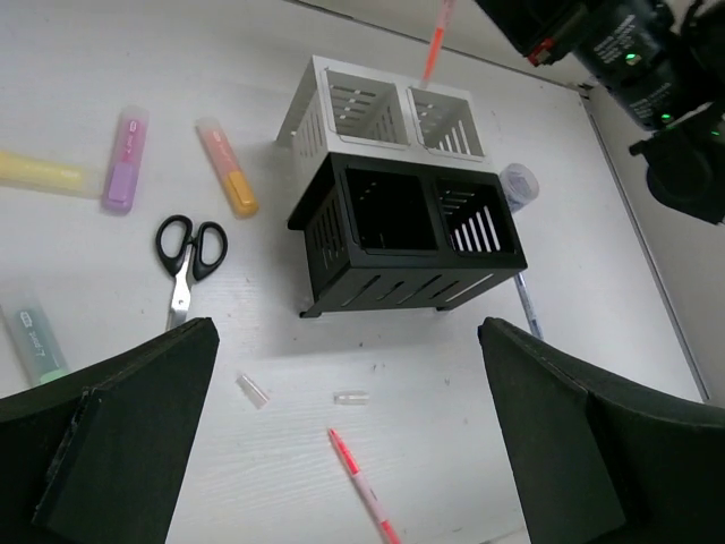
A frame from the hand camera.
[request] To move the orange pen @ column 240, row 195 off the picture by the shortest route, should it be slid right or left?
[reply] Left.
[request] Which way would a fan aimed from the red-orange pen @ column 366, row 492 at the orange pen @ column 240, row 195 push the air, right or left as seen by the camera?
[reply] Left.
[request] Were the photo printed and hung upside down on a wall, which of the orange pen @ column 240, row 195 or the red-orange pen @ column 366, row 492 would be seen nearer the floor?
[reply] The orange pen.
